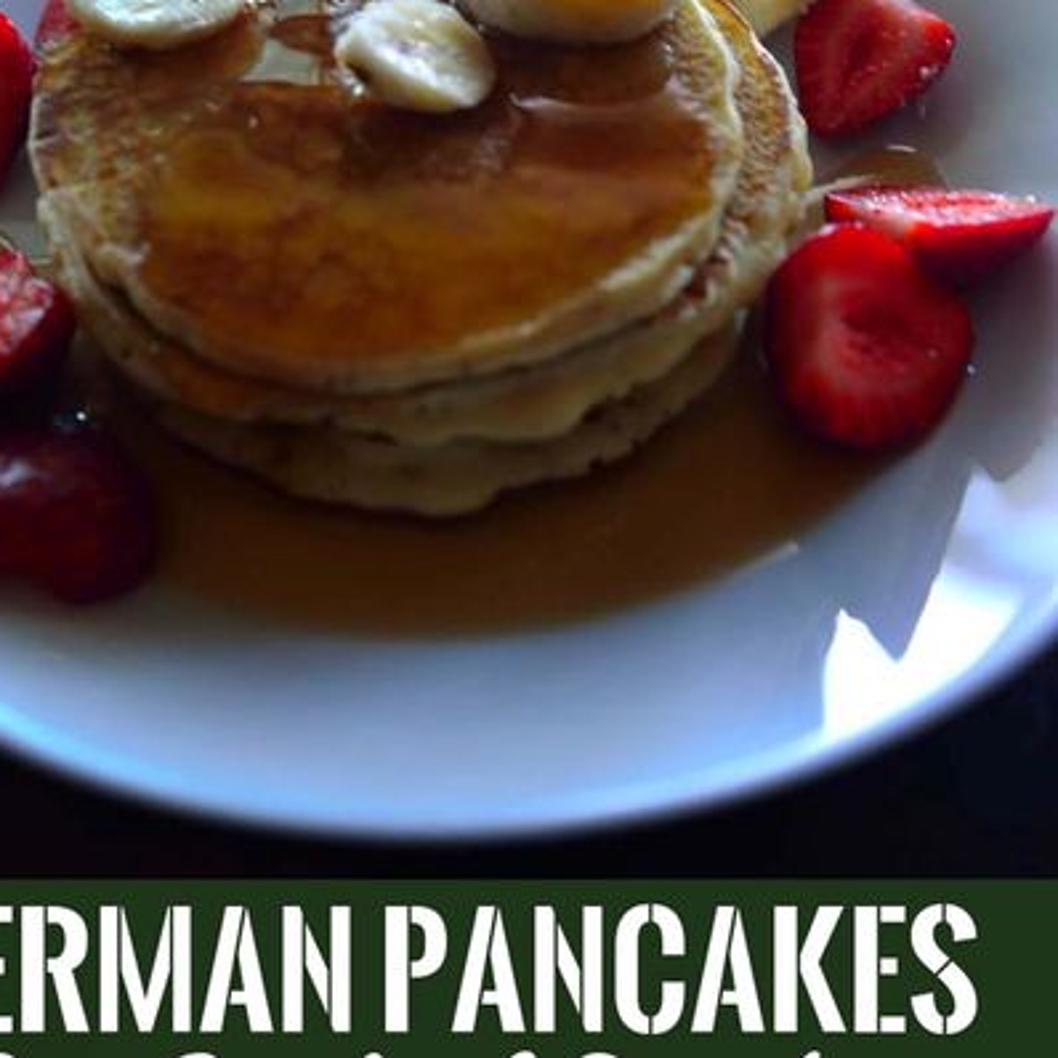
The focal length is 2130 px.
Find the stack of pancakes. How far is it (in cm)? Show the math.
Location: (410, 219)
Edge pixels: (38, 176), (782, 251)
Apparent size = √((782 − 38)² + (251 − 176)²) = 748 px
Actual size ≈ 10.9 cm
Distance = focal length × actual size ÷ apparent size = 2130 × 10.9 ÷ 748 = 31.0 cm
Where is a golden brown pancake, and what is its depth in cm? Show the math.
Location: (503, 389)
Edge pixels: (158, 400), (790, 229)
Apparent size = √((790 − 158)² + (400 − 229)²) = 655 px
Actual size ≈ 9.5 cm
Distance = focal length × actual size ÷ apparent size = 2130 × 9.5 ÷ 655 = 30.9 cm
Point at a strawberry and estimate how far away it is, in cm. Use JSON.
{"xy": [43, 517], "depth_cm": 29.1}
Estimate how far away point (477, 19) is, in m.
0.33
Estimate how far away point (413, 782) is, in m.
0.27
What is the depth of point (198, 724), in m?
0.27
